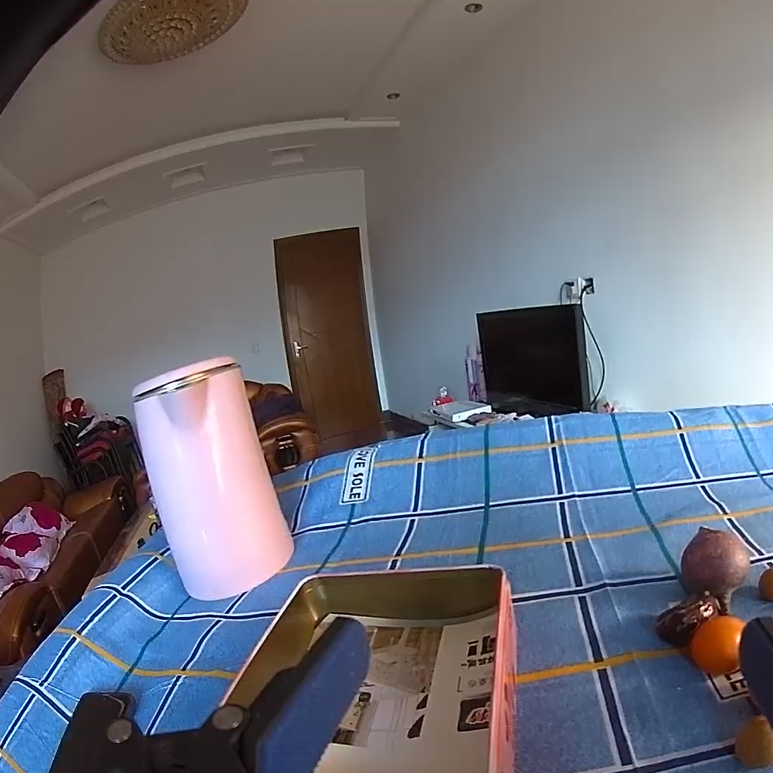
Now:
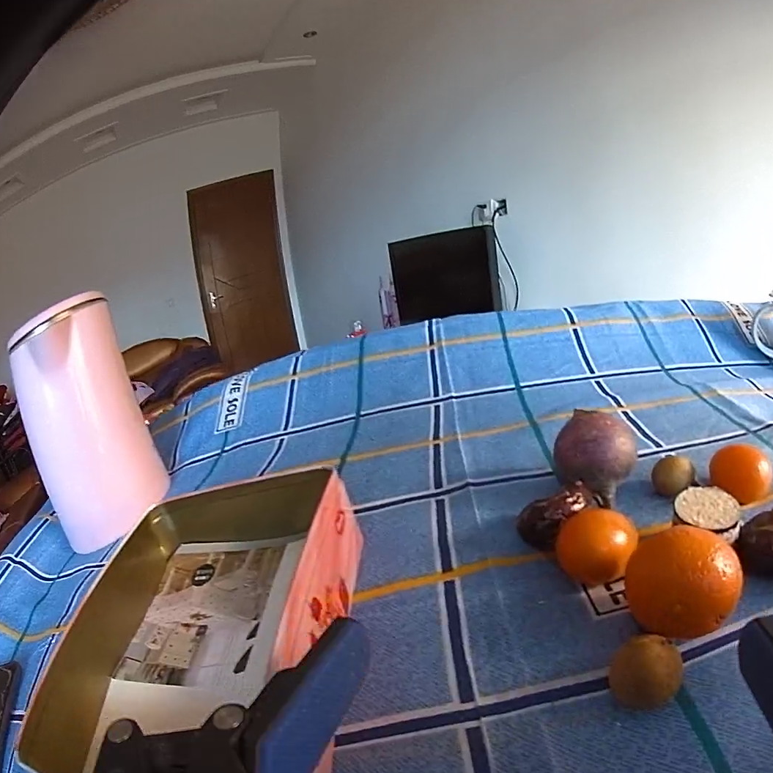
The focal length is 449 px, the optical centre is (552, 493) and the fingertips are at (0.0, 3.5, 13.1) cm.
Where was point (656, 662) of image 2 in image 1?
[768, 734]
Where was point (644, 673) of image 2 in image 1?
[759, 743]
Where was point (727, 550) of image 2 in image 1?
out of view
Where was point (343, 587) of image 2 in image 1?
[513, 671]
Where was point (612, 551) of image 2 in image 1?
[735, 650]
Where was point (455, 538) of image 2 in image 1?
[601, 633]
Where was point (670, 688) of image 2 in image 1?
out of view
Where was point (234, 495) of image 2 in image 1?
[395, 580]
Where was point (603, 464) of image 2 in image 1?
[725, 577]
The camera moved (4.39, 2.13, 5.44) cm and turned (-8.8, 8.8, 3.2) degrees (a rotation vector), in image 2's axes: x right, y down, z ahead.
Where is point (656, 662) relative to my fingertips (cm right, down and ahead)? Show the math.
Match in image 1: (768, 734)
Lens distortion: too large to triangulate
Depth by eye ≈ 14.1 cm
Right of the camera ≈ 3.5 cm
Down from the camera ≈ 5.7 cm
Offset = (right, down, depth) − fingertips = (3.5, 5.7, 14.1) − (0.0, 3.5, 13.1) = (3.5, 2.2, 1.0) cm
Would closing now pinch that exact spot? no
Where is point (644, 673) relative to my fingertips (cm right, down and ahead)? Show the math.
Match in image 1: (759, 743)
Lens distortion: too large to triangulate
Depth by eye ≈ 14.0 cm
Right of the camera ≈ 3.1 cm
Down from the camera ≈ 6.1 cm
Offset = (right, down, depth) − fingertips = (3.1, 6.1, 14.0) − (0.0, 3.5, 13.1) = (3.1, 2.6, 0.9) cm
Would closing now pinch that exact spot? no
